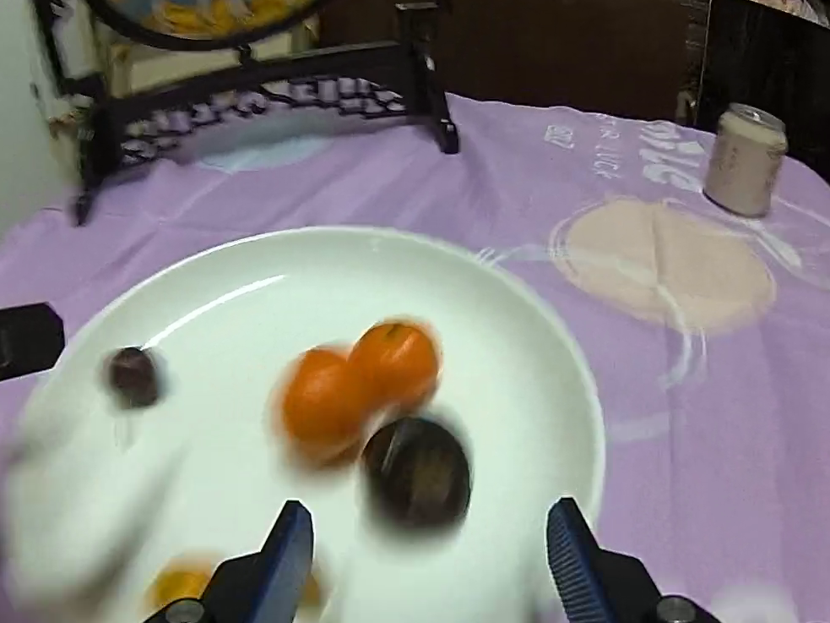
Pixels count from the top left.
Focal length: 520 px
Taking depth into account, the plate at x=110, y=493 and the small dark fruit at x=415, y=462 are 143 mm apart.
The span of the small dark fruit at x=415, y=462 from edge to edge is 35 mm.
